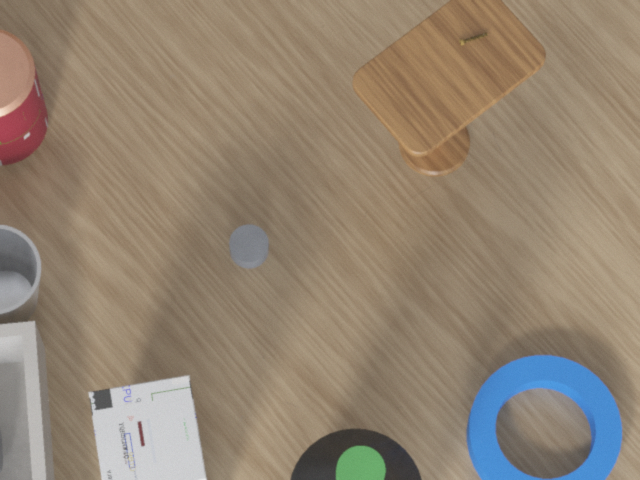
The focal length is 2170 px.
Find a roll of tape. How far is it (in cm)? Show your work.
Pixel: (548, 378)
Edges: (468, 417), (619, 417)
Size in pixels = 619 - 468 = 151 px
Real size ≈ 11.4 cm
Depth = focal length * real size / size in pixels = 2170 * 11.4 / 151 = 163.8 cm
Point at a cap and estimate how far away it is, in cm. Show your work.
Pixel: (249, 246)
Edges: (249, 225), (249, 267)
Size in pixels = 267 - 225 = 42 px
Real size ≈ 3.3 cm
Depth = focal length * real size / size in pixels = 2170 * 3.3 / 42 = 170.5 cm
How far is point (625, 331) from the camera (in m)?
1.68
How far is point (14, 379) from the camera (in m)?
1.66
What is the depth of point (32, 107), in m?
1.64
